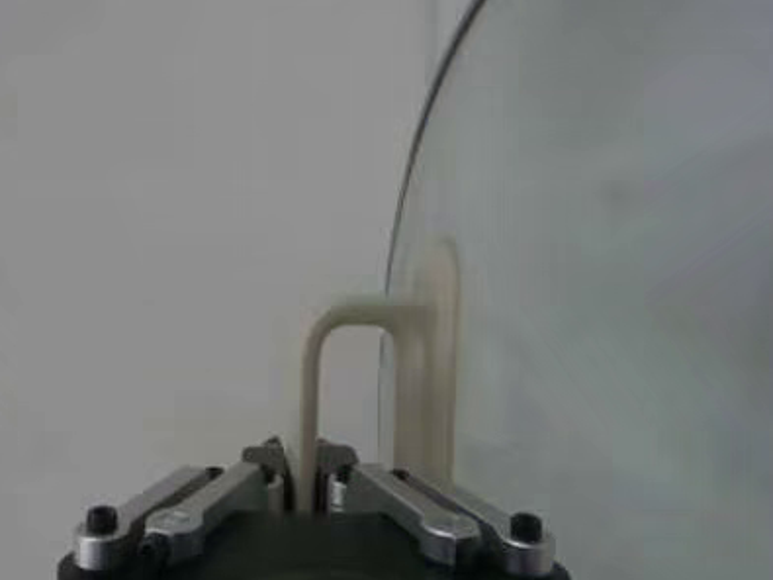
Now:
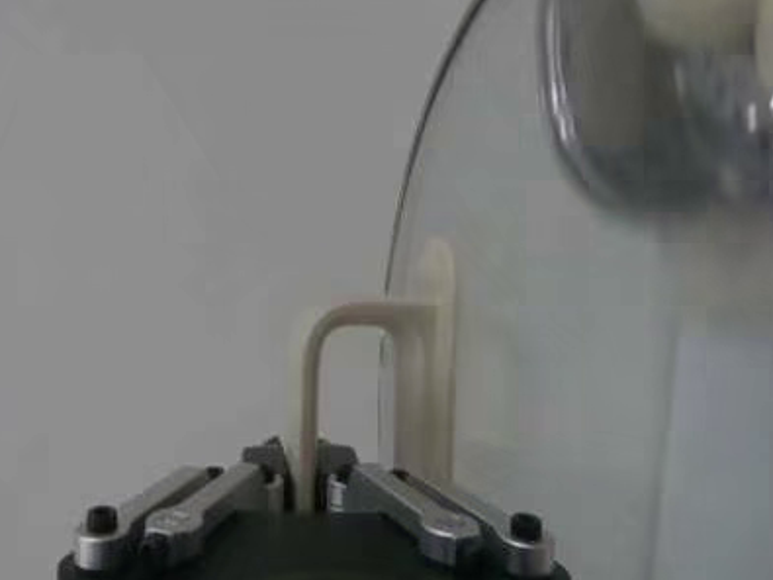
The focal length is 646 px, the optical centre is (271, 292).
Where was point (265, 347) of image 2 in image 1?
[47, 137]
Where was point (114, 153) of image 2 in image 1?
out of view
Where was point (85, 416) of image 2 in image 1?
out of view
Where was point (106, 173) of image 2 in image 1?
out of view
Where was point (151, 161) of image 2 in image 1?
out of view
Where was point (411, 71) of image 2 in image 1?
out of view
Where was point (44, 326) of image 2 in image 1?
out of view
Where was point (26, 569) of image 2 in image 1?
out of view
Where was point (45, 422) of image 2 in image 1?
out of view
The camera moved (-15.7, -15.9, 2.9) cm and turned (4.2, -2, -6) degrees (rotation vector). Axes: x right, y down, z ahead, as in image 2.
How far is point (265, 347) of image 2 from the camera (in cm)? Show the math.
In image 1: (47, 137)
Lens distortion: small
With the camera's turn undone = (47, 137) rotated by (-4.2, 2, 6) degrees = (90, 167)
Parallax in y = 167 − 347 = -180 px
Pixels from centre = 167 − 292 = -125 px
Depth = (focal length × move down − pixels from centre × move ahead) / parallax = (646 × (-15.9) − (-125) × 2.9) / (-180) = (-10271.4 − (-362.5)) / (-180) = -9908.9 / (-180) = 55.0 cm
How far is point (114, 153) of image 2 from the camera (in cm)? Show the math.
In image 1: out of view, so can't triangulate
Estimated depth ≈ 53.6 cm
